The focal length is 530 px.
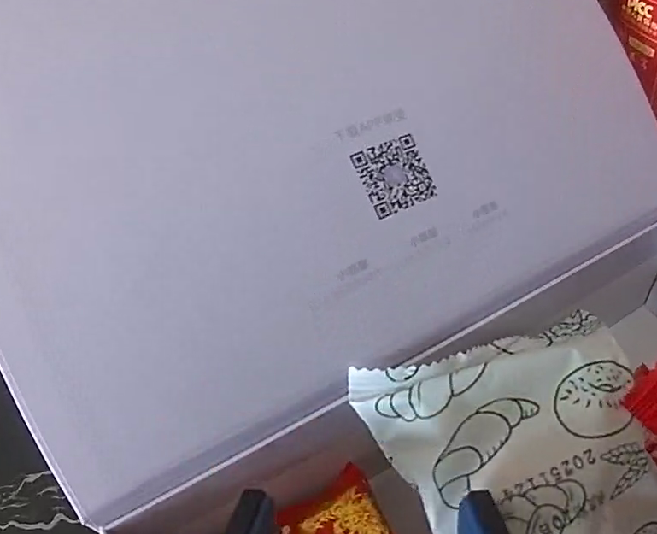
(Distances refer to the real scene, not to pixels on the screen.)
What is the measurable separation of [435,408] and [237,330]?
0.05m

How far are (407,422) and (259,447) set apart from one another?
3.8cm

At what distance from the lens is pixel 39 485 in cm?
18.6

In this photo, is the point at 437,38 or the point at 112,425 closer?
the point at 112,425

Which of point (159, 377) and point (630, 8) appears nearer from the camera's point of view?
point (159, 377)

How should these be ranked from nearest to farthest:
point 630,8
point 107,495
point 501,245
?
point 107,495 → point 501,245 → point 630,8

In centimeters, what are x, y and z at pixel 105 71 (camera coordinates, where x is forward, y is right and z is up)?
(12.5, -5.9, 5.4)

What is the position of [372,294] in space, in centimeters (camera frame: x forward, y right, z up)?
(13.2, 1.1, -0.7)

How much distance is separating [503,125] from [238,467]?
12.0 centimetres

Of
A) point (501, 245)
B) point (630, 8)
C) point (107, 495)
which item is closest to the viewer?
point (107, 495)

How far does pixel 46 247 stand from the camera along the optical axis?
117 millimetres

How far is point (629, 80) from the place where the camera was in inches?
6.30

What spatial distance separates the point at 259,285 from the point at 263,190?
0.02 metres

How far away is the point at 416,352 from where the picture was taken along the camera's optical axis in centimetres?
13.3

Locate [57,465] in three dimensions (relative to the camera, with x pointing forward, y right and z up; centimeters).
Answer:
(11.1, -6.8, -4.6)

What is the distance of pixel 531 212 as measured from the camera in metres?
0.14

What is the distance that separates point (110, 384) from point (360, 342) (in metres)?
0.06

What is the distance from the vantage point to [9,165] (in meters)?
0.12

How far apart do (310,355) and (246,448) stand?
2.8 cm

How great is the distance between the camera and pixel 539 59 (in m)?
0.15

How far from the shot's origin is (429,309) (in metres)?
0.14

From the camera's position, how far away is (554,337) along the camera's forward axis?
0.437 feet

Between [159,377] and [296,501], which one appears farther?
[296,501]
